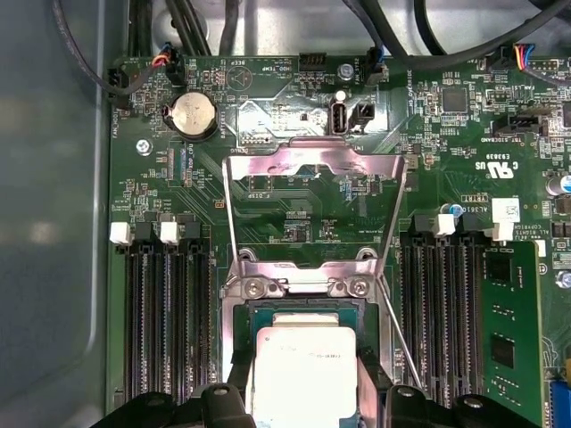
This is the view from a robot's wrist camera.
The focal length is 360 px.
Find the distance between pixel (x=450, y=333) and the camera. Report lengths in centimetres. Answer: 15.7
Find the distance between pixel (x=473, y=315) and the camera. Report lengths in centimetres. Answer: 15.6
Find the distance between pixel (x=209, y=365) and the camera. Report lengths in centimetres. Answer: 15.7
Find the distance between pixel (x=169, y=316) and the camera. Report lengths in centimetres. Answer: 15.7
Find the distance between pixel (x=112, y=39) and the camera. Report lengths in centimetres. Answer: 16.9
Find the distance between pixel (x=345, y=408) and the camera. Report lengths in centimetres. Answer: 14.7
